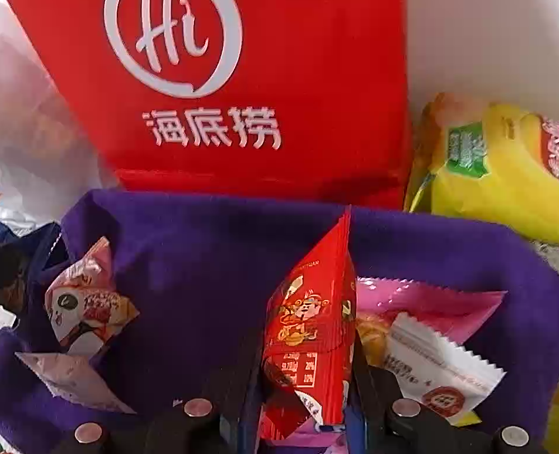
point <502, 305> distance from point <323, 107> (m) ... 0.136
depth reading for point <234, 281> (m) ... 0.237
depth reading for point <45, 393> (m) ... 0.209
depth to point <29, 381> (m) ... 0.212
farther one between point <248, 91> and point <538, 47> ... point <538, 47>
point <538, 47> to point <45, 393> straight line (m) ... 0.466
point <323, 107> depth value (m) ... 0.168
distance camera to point <502, 305> (m) ... 0.158
